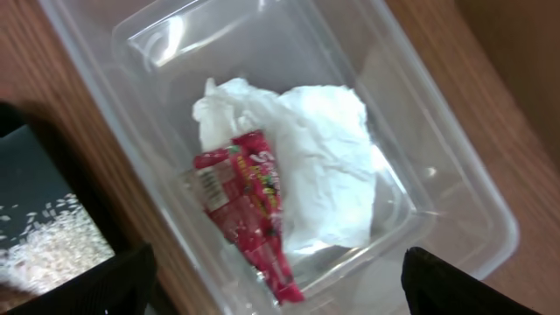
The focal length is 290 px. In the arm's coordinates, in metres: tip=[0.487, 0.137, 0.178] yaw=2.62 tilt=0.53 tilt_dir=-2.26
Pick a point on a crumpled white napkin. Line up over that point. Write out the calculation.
Crumpled white napkin: at (323, 157)
Spot straight below the gripper: (263, 213)
Gap right in the image ≈ 0.055 m
Gap up in the image ≈ 0.045 m
Image right, in the arm's axes = (cos(yaw), sin(yaw)) = (cos(2.62), sin(2.62)) = (-0.867, 0.498)
Image up, in the arm's axes = (-sin(yaw), cos(yaw)) = (-0.498, -0.867)
Move = gap right × image right + gap up × image up = 0.055 × (-0.867, 0.498) + 0.045 × (-0.498, -0.867) = (-0.070, -0.012) m
Goal = tip + move = (0.487, 0.137) + (-0.070, -0.012) = (0.417, 0.125) m
Distance to move = √((-0.070)² + (-0.012)²) = 0.071 m
Already lined up (within 0.02 m)? 0.071 ≥ 0.02, so no
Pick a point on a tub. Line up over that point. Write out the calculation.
Tub: at (455, 157)
Spot straight below the gripper: (263, 213)
Gap right in the image ≈ 0.135 m
Gap up in the image ≈ 0.043 m
Image right, in the arm's axes = (cos(yaw), sin(yaw)) = (cos(2.62), sin(2.62)) = (-0.867, 0.498)
Image up, in the arm's axes = (-sin(yaw), cos(yaw)) = (-0.498, -0.867)
Move = gap right × image right + gap up × image up = 0.135 × (-0.867, 0.498) + 0.043 × (-0.498, -0.867) = (-0.138, 0.030) m
Goal = tip + move = (0.487, 0.137) + (-0.138, 0.030) = (0.349, 0.167) m
Distance to move = √((-0.138)² + 0.030²) = 0.141 m
Already lined up (within 0.02 m)? 0.141 ≥ 0.02, so no
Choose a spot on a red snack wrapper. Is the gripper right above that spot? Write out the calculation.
Red snack wrapper: at (249, 205)
Spot straight below the gripper: (263, 213)
Gap right in the image ≈ -0.010 m
Gap up in the image ≈ 0.006 m
Image right, in the arm's axes = (cos(yaw), sin(yaw)) = (cos(2.62), sin(2.62)) = (-0.867, 0.498)
Image up, in the arm's axes = (-sin(yaw), cos(yaw)) = (-0.498, -0.867)
Move = gap right × image right + gap up × image up = -0.010 × (-0.867, 0.498) + 0.006 × (-0.498, -0.867) = (0.006, -0.010) m
Goal = tip + move = (0.487, 0.137) + (0.006, -0.010) = (0.493, 0.127) m
Distance to move = √(0.006² + (-0.010)²) = 0.012 m
Lined up (within 0.02 m)? 0.012 < 0.02, so yes
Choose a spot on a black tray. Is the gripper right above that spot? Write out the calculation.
Black tray: at (35, 201)
Spot straight below the gripper: (263, 213)
Gap right in the image ≈ -0.207 m
Gap up in the image ≈ 0.003 m
Image right, in the arm's axes = (cos(yaw), sin(yaw)) = (cos(2.62), sin(2.62)) = (-0.867, 0.498)
Image up, in the arm's axes = (-sin(yaw), cos(yaw)) = (-0.498, -0.867)
Move = gap right × image right + gap up × image up = -0.207 × (-0.867, 0.498) + 0.003 × (-0.498, -0.867) = (0.178, -0.106) m
Goal = tip + move = (0.487, 0.137) + (0.178, -0.106) = (0.665, 0.031) m
Distance to move = √(0.178² + (-0.106)²) = 0.207 m
Lined up (within 0.02 m)? 0.207 ≥ 0.02, so no
